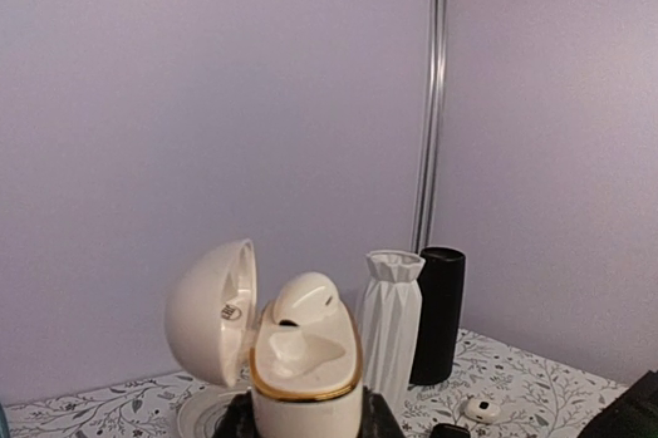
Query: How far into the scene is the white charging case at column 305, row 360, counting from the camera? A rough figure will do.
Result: 0.08 meters.
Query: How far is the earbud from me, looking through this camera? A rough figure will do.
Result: 0.10 meters.
